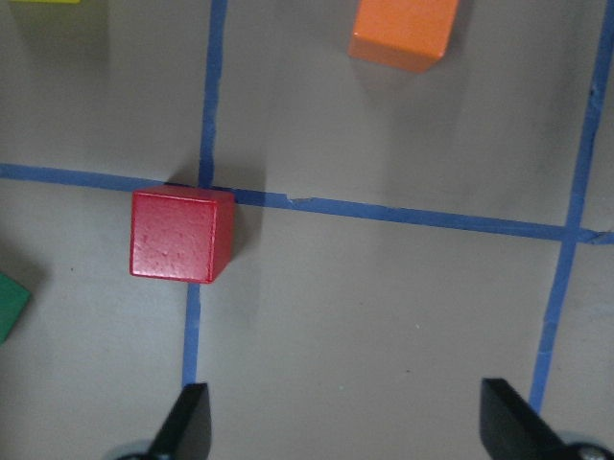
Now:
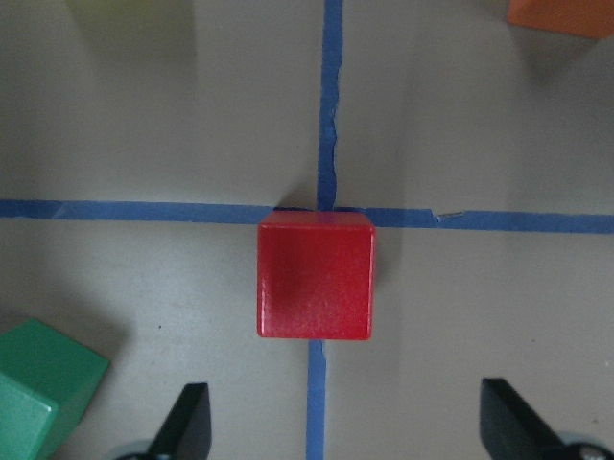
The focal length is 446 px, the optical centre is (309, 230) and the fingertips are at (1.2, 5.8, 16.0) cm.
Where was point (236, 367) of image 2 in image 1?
[129, 304]
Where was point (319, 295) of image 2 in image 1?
[175, 247]
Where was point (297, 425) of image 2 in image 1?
[176, 354]
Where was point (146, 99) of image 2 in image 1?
[68, 88]
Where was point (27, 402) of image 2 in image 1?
out of view
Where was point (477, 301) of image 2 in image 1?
[318, 268]
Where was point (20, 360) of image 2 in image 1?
out of view
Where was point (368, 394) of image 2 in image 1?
[232, 333]
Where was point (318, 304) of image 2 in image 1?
[174, 254]
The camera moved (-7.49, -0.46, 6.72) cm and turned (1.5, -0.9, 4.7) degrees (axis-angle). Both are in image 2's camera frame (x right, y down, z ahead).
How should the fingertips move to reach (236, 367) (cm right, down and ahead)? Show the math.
In image 1: (129, 304)
Lens distortion: small
Without the rotation = (129, 304) rotated by (-1.5, 0.9, -4.7) degrees = (143, 330)
Shift in x = 143 - 236 = -93 px
Pixels from centre = 143 - 309 = -166 px
Depth = (focal length * move right - pixels from centre * move ahead) / shift = (446 * (-7.49) - (-166) * 6.72) / (-93) = (-3340.54 - (-1115.52)) / (-93) = -2225.02 / (-93) = 23.9 cm
Right of the camera = (x - centre x) * depth / focal length = (236 - 309) * 23.9 / 446 = -3.9 cm
Down from the camera = (y - centre y) * depth / focal length = (367 - 230) * 23.9 / 446 = 7.3 cm
Offset = (right, down, depth) - fingertips = (-3.9, 7.3, 23.9) - (1.2, 5.8, 16.0) = (-5.1, 1.5, 7.9) cm
Is that point where the fingertips would close? no
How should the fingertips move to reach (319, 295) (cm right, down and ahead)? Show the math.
In image 1: (175, 247)
Lens distortion: small
Without the rotation = (175, 247) rotated by (-1.5, 0.9, -4.7) degrees = (185, 269)
Shift in x = 185 - 319 = -134 px
Pixels from centre = 185 - 309 = -124 px
Depth = (focal length * move right - pixels from centre * move ahead) / shift = (446 * (-7.49) - (-124) * 6.72) / (-134) = (-3340.54 - (-833.28)) / (-134) = -2507.26 / (-134) = 18.7 cm
Right of the camera = (x - centre x) * depth / focal length = (319 - 309) * 18.7 / 446 = 0.4 cm
Down from the camera = (y - centre y) * depth / focal length = (295 - 230) * 18.7 / 446 = 2.7 cm
Offset = (right, down, depth) - fingertips = (0.4, 2.7, 18.7) - (1.2, 5.8, 16.0) = (-0.8, -3.1, 2.7) cm
Is that point where the fingertips would close? no
